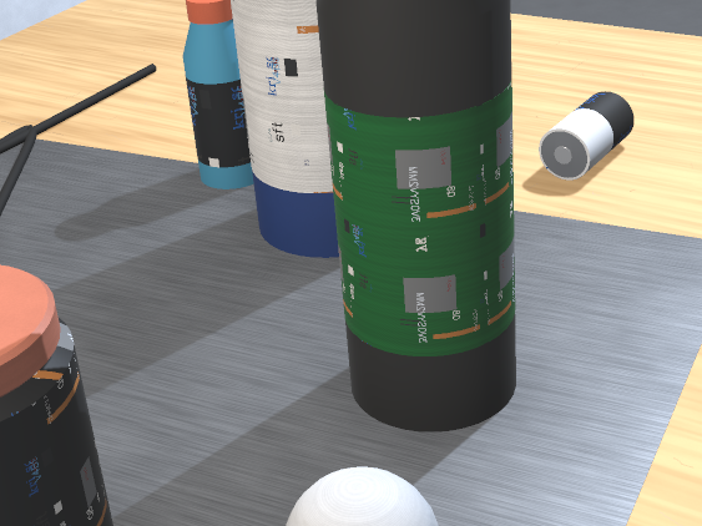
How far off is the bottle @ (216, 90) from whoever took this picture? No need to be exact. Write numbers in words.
seventy-four centimetres
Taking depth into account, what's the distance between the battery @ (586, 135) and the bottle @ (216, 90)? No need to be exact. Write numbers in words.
twenty-two centimetres
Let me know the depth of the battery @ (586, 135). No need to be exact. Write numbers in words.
seventy-three centimetres
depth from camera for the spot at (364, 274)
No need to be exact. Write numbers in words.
fifty-two centimetres
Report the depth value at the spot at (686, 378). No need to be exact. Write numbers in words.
fifty-seven centimetres
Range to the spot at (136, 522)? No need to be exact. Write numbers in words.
fifty-one centimetres
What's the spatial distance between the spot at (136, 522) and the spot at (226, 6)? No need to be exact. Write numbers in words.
thirty-three centimetres
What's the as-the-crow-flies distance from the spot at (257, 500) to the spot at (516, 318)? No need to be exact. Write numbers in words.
seventeen centimetres
